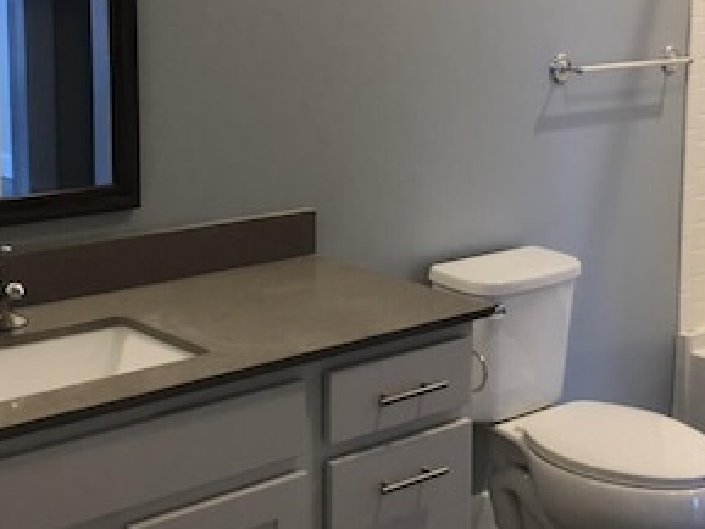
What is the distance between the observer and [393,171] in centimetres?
283

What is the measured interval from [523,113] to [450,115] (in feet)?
0.78

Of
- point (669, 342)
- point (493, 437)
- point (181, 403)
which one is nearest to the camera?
point (181, 403)

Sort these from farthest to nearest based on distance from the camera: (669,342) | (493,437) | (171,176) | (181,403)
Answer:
(669,342)
(493,437)
(171,176)
(181,403)

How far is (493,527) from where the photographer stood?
10.5ft

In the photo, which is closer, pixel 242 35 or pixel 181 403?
pixel 181 403

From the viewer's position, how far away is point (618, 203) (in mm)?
3323

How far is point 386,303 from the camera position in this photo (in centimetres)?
230

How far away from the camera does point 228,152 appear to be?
254cm

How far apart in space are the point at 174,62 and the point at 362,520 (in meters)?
0.91

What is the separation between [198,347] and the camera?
2072 mm

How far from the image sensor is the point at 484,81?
9.66ft

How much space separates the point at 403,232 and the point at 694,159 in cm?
105

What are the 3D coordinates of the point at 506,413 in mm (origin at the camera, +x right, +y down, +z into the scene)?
(345, 332, 2912)

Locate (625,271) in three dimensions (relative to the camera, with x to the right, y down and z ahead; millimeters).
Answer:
(724, 20, 3396)

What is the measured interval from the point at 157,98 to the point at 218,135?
0.52ft

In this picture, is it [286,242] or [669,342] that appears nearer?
[286,242]

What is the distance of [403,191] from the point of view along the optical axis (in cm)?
286

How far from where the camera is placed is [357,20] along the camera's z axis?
2682mm

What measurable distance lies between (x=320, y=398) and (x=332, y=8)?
0.91m

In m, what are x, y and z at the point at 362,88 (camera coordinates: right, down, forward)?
(0.02, -0.37, 2.72)

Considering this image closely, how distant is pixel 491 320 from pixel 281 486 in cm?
91

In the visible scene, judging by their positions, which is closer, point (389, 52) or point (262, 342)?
point (262, 342)
